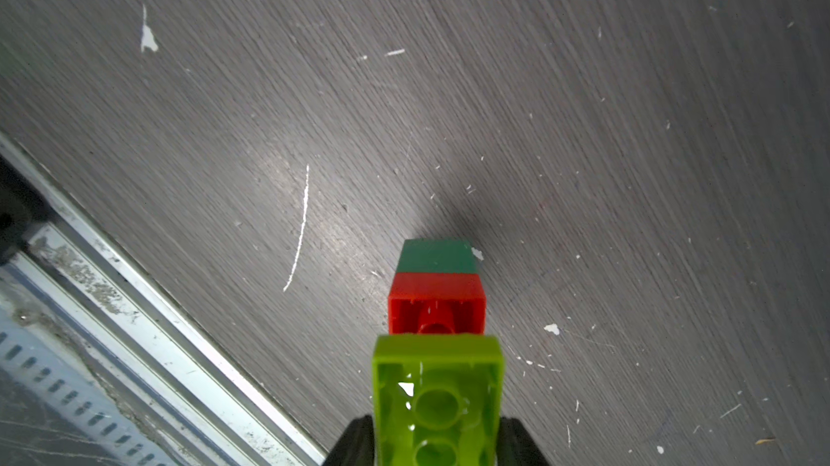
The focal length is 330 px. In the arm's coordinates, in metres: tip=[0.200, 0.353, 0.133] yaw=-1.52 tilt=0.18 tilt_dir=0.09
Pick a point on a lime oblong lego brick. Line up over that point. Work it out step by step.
Lime oblong lego brick: at (436, 406)
Where the gripper would land: (444, 434)
Error right in the image ≈ -0.002 m
Error up in the image ≈ 0.019 m
Image right, in the arm's axes = (cos(yaw), sin(yaw)) = (cos(-1.52), sin(-1.52)) = (0.051, -0.999)
Image up, in the arm's axes = (-sin(yaw), cos(yaw)) = (0.999, 0.051)
Move = error right × image right + error up × image up = -0.002 × (0.051, -0.999) + 0.019 × (0.999, 0.051) = (0.019, 0.003) m
New position = tip + move = (0.200, 0.353) + (0.019, 0.003) = (0.219, 0.356) m
Distance to move = √(0.019² + 0.003²) = 0.019 m
Lined up already (within 0.02 m)? 0.019 < 0.02, so yes
